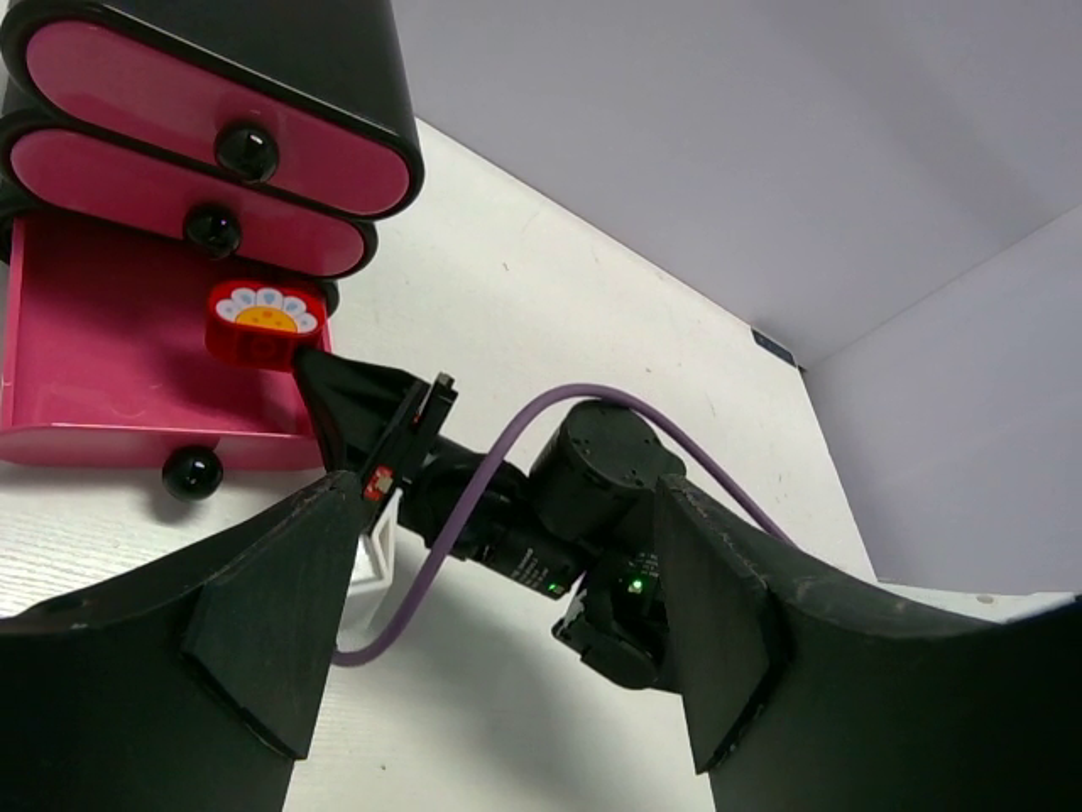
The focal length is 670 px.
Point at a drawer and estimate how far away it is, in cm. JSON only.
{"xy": [193, 80], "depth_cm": 29.7}
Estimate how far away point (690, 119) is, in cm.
74.5
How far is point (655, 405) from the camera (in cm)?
74.2
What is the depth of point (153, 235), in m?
0.387
